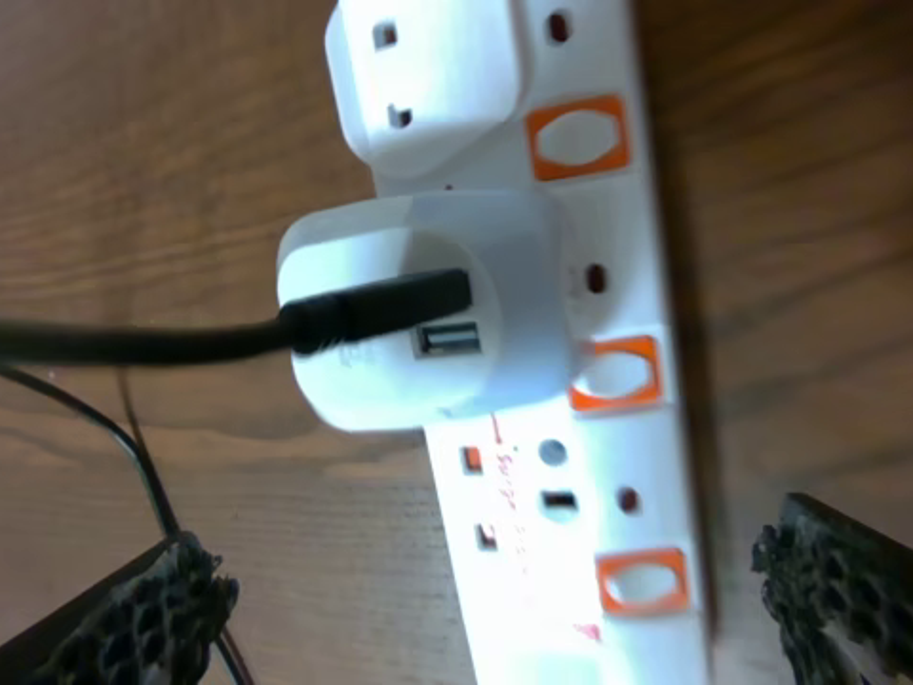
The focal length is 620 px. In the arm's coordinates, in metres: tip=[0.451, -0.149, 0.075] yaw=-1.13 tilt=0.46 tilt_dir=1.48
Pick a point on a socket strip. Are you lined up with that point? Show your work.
Socket strip: at (563, 478)
Going straight down, the gripper lands at: (564, 442)
Offset right in the picture ≈ 0.000 m
Offset up in the picture ≈ -0.009 m
Picture right, in the arm's axes = (cos(yaw), sin(yaw)) = (cos(-1.13), sin(-1.13)) = (0.427, -0.904)
Picture up, in the arm's axes = (-sin(yaw), cos(yaw)) = (0.904, 0.427)
Move = offset right * picture right + offset up * picture up = 0.000 * (0.427, -0.904) + (-0.009) * (0.904, 0.427) = (-0.008, -0.004) m
Target = tip + move = (0.451, -0.149) + (-0.008, -0.004) = (0.443, -0.153) m
Distance to move = sqrt((-0.008)^2 + (-0.004)^2) = 0.009 m
Lined up (within 0.02 m)? 0.009 < 0.02, so yes
